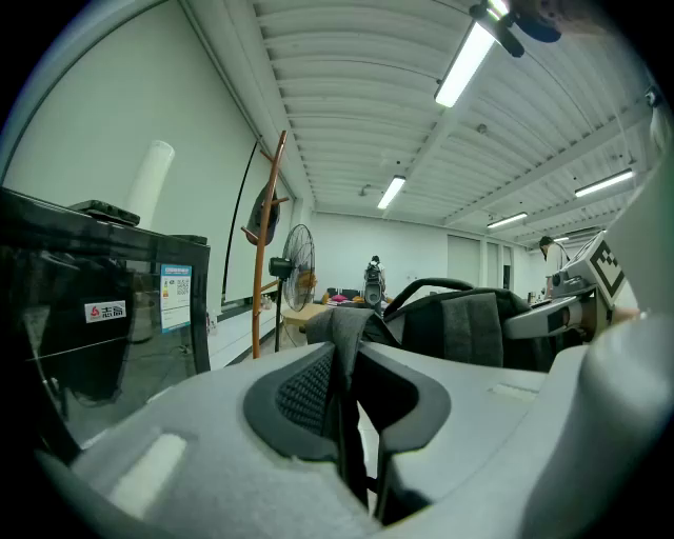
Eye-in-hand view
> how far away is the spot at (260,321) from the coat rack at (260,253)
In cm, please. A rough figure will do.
166 cm or so.
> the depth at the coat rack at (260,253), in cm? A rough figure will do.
I'd say 64 cm.
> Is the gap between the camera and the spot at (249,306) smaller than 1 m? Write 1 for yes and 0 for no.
0
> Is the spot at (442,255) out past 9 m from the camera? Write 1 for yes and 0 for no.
0
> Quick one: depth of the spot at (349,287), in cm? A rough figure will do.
Its depth is about 403 cm.
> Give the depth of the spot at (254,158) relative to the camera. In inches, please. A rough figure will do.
It's roughly 61 in from the lens.
